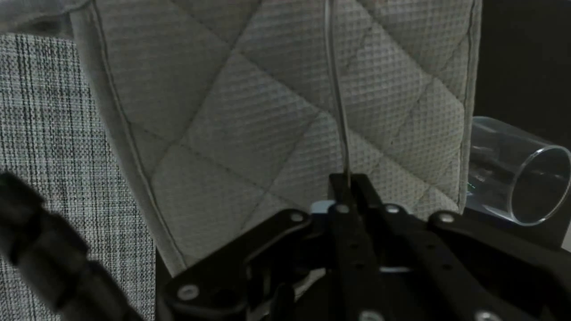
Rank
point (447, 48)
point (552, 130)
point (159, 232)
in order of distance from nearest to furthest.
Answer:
point (159, 232) → point (447, 48) → point (552, 130)

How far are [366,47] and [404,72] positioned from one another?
1.17 inches

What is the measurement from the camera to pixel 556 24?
1.168 ft

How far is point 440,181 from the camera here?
22.3 centimetres

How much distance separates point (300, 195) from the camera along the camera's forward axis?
0.180m

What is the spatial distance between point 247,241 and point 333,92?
0.300ft

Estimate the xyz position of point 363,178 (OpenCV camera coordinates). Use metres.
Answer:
(0.037, 0.008, 0.162)

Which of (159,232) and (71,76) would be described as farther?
(71,76)

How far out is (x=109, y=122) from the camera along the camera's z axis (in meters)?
0.137

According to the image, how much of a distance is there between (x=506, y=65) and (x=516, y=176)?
6.40 inches

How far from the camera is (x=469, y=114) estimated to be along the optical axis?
0.698 feet

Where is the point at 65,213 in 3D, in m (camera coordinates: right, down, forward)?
(-0.173, 0.040, 0.255)

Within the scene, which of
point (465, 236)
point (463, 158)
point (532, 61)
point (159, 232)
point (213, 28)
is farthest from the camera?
point (532, 61)

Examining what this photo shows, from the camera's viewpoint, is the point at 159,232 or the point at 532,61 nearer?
the point at 159,232

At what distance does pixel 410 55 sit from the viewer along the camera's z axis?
17.8cm

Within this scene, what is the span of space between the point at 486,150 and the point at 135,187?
29.9 cm

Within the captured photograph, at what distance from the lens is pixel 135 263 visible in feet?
0.937

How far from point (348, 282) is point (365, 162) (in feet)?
0.384

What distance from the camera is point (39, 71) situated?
0.731ft

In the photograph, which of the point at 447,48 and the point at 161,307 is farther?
the point at 447,48

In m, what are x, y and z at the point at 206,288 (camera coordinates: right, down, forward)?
(-0.021, 0.033, 0.085)

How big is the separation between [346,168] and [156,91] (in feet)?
0.328

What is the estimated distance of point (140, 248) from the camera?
283 millimetres
